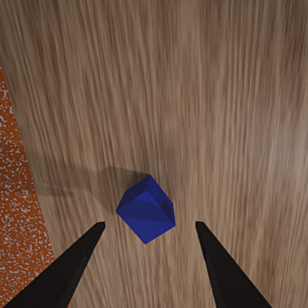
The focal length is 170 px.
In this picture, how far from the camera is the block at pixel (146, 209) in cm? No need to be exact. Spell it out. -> Eleven centimetres.
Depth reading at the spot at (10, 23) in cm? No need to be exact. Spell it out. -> Twelve centimetres.
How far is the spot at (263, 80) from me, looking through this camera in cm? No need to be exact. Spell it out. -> Twelve centimetres.
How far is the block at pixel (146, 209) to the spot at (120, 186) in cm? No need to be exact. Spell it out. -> Four centimetres.
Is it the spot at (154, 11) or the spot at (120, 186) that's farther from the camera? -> The spot at (120, 186).
